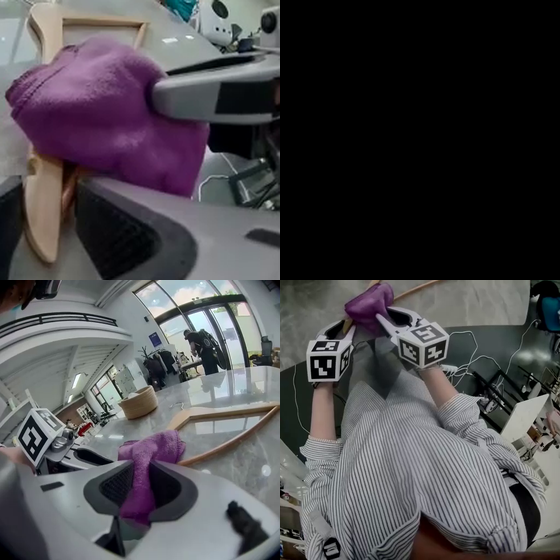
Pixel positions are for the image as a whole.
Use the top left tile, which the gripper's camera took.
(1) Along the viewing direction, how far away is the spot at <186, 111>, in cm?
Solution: 13.4 cm
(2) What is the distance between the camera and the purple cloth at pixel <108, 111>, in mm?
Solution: 118 mm
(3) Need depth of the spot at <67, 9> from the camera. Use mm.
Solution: 231 mm
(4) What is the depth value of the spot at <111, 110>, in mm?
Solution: 119 mm
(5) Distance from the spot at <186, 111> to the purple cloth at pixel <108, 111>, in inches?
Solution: 2.0 in
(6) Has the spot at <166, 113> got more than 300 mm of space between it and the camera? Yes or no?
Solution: no
